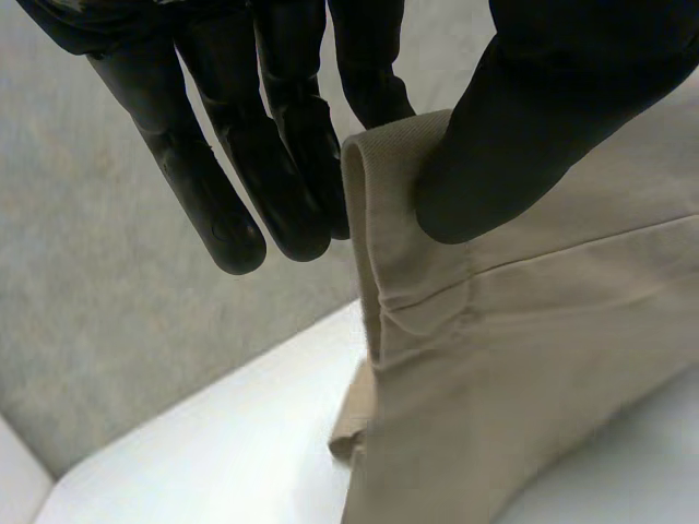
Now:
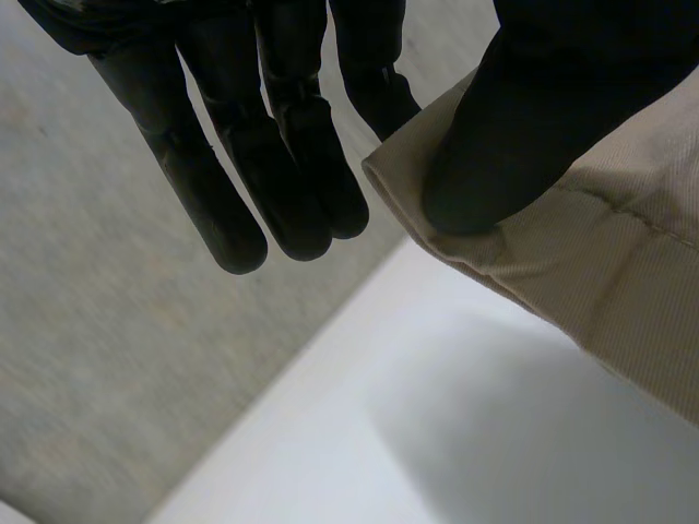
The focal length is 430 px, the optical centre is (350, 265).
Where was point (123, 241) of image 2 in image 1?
[142, 264]
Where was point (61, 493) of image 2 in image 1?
[37, 419]
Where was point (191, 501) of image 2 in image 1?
[135, 447]
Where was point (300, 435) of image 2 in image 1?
[225, 423]
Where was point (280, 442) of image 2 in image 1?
[210, 424]
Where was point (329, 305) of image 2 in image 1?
[262, 343]
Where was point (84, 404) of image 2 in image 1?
[76, 363]
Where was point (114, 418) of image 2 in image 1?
[92, 378]
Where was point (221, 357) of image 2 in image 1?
[179, 357]
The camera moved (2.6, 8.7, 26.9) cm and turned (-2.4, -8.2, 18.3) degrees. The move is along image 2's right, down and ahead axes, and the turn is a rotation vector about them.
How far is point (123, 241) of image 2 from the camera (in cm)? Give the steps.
Match in image 1: (142, 264)
Lens distortion: small
With the camera's turn undone = (142, 264) rotated by (2.4, 8.2, -18.3) degrees = (220, 299)
Disparity in x = 220 - 123 = 97 px
Pixels from centre = 220 - 350 = -130 px
Depth = (focal length · move right - pixels from centre · move ahead) / disparity = (430 · 2.6 - (-130) · 26.9) / 97 = (1118 - (-3497)) / 97 = 4615 / 97 = 47.6 cm
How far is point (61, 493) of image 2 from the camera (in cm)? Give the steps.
Match in image 1: (37, 419)
Lens distortion: small
With the camera's turn undone = (37, 419) rotated by (2.4, 8.2, -18.3) degrees = (179, 461)
Disparity in x = 179 - 61 = 118 px
Pixels from centre = 179 - 350 = -171 px
Depth = (focal length · move right - pixels from centre · move ahead) / disparity = (430 · 2.6 - (-171) · 26.9) / 118 = (1118 - (-4599.9)) / 118 = 5717.9 / 118 = 48.5 cm
